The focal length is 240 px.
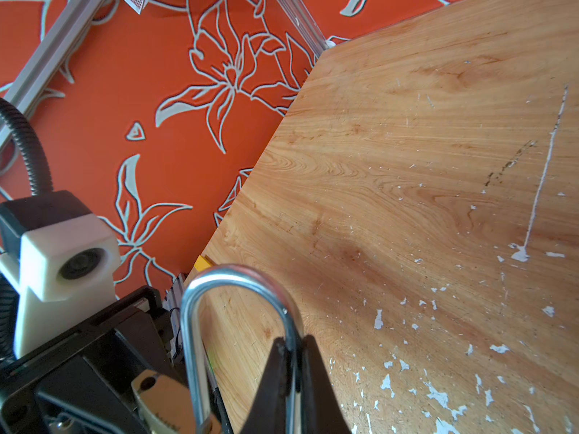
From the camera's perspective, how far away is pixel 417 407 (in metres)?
0.21

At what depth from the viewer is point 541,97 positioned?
0.25 m

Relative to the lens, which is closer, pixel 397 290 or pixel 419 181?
pixel 397 290

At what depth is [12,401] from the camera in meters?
0.12

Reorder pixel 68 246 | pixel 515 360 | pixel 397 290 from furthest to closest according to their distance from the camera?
pixel 397 290, pixel 515 360, pixel 68 246

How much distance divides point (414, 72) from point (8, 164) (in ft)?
2.45

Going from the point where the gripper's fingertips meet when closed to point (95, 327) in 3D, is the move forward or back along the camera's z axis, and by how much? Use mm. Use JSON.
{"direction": "forward", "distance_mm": 64}

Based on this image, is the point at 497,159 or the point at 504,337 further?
the point at 497,159

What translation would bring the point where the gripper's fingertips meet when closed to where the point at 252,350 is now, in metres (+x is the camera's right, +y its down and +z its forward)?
(-0.056, 0.142, 0.281)

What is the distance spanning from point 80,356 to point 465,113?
42.2 centimetres

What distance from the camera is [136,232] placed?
23.87 inches

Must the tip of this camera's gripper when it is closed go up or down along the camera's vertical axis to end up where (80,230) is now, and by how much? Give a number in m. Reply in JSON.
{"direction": "up", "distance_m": 0.041}

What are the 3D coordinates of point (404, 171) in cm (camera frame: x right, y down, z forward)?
(15.6, -5.8, 32.4)

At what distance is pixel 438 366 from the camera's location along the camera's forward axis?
216 millimetres

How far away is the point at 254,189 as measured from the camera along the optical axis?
1.970 feet

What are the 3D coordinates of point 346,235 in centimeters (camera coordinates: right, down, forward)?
(8.1, 2.4, 34.7)

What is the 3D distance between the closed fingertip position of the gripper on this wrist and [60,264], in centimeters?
11.2

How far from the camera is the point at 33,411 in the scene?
5.15 inches

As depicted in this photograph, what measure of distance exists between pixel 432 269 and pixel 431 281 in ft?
0.04

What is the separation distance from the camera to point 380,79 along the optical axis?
0.45 metres

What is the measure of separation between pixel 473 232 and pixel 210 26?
656 millimetres

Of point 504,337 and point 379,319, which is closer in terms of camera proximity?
point 504,337

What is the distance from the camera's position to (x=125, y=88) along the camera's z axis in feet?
1.70

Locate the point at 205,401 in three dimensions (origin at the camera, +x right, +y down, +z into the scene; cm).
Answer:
(-3.6, 7.4, 10.7)

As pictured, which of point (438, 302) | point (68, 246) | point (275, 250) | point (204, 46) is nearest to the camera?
point (68, 246)

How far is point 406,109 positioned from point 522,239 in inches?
9.36

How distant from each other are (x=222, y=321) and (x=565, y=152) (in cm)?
50.7
